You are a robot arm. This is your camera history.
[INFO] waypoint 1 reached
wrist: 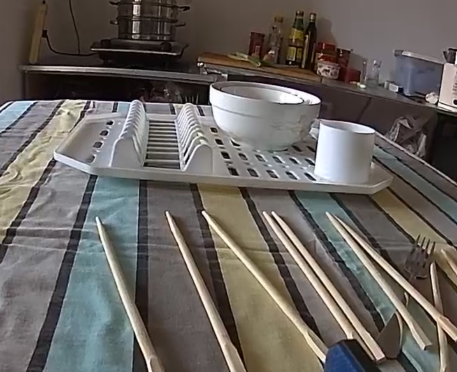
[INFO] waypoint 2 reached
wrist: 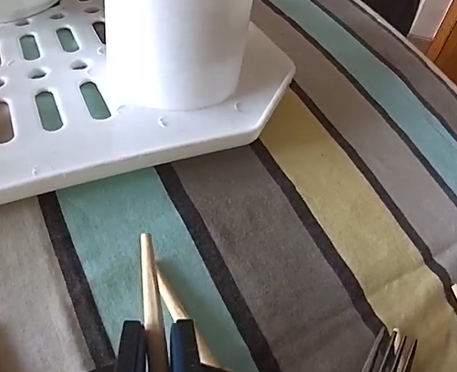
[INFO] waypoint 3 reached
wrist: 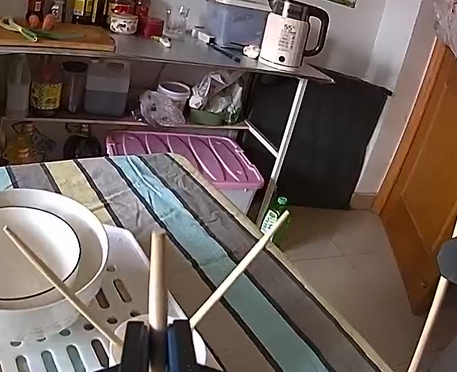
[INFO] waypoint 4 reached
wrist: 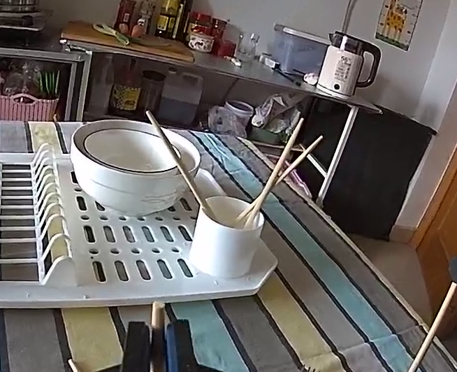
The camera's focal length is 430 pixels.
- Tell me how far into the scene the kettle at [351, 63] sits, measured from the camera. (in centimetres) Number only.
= 151.0
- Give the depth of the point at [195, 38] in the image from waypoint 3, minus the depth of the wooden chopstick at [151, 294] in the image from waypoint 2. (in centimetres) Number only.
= 143.7
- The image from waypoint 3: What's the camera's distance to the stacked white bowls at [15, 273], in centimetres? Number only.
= 32.7
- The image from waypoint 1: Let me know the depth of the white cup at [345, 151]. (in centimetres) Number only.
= 47.1
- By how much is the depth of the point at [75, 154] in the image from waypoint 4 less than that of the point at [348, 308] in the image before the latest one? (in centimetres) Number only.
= 110.8
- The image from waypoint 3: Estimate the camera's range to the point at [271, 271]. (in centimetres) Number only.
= 50.4
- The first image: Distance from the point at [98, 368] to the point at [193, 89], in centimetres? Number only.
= 142.0
